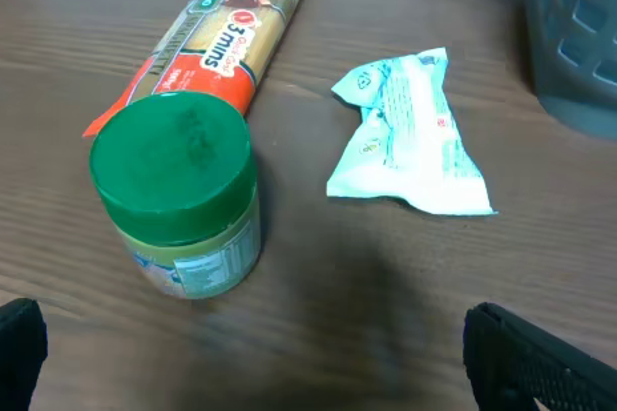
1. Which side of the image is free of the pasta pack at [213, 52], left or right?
right
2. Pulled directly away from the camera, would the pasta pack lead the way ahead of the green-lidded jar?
yes
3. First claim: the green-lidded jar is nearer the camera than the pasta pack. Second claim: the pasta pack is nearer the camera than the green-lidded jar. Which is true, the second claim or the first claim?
the first claim
